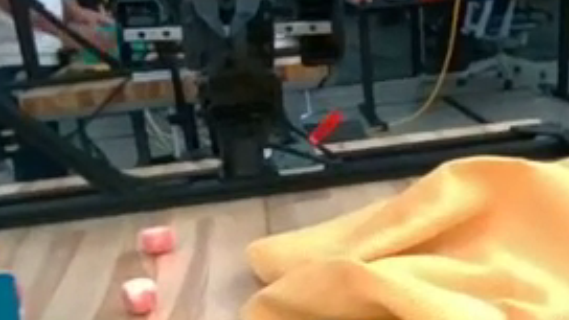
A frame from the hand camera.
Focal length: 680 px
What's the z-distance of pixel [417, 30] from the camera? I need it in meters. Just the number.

4.64

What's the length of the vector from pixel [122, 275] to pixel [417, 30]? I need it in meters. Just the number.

4.28

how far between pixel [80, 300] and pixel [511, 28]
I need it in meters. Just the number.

4.76

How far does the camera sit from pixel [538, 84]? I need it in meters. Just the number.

4.80

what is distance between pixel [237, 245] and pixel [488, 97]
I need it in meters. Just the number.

4.16

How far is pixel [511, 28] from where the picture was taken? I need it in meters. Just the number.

4.86

